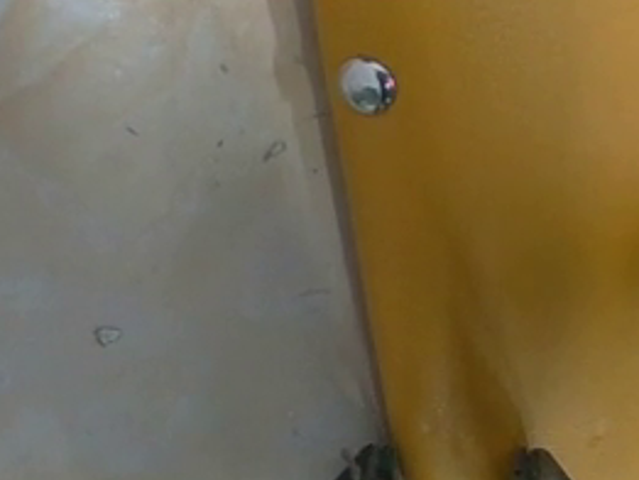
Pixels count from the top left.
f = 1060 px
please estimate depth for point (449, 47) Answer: Its depth is about 12.1 centimetres.
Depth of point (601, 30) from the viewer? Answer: I'd estimate 13.3 centimetres.
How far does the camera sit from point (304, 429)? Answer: Depth: 14.2 centimetres.
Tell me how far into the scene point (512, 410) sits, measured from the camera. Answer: It's roughly 14.5 centimetres from the lens.
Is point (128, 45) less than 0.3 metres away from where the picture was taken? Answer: Yes.
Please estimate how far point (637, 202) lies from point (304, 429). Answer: Somewhere around 5.6 centimetres.
